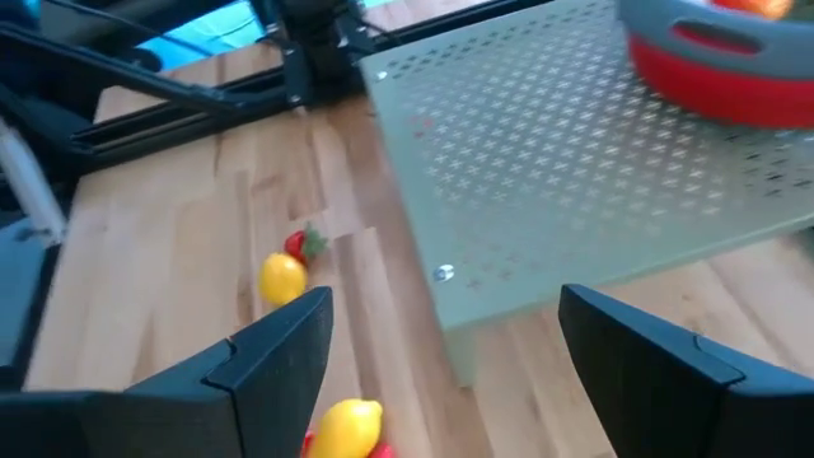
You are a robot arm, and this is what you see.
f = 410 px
Q: What forward advance puts the fingertips level with the red bowl @ [735, 97]?
A: 121 millimeters.
Q: where's the yellow fruit @ [349, 430] from the tool tip, lateral vertical and depth
A: Left 58 millimeters; down 180 millimeters; forward 125 millimeters.
Q: The red bowl @ [735, 97], left or right of the fingertips, and how much?
A: Right 151 millimeters.
Q: What is the forward (approach-axis) distance from the jaw tips to the perforated metal platform @ [572, 183]?
A: 129 millimeters.
Q: How much do the fingers need to go left or right to get in line with the perforated metal platform @ [572, 183]?
A: Right 78 millimeters.
Q: In the gripper's own coordinates, how far up or down is the red bowl @ [735, 97] from its approach axis?
A: Up 45 millimeters.
